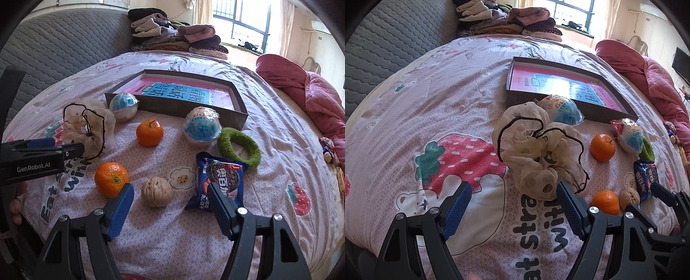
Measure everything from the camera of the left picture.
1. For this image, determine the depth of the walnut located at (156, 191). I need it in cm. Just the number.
12.2
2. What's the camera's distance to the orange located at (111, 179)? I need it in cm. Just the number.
12.4
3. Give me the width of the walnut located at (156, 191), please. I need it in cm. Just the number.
3.2
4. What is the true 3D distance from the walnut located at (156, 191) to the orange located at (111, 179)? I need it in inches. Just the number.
1.9
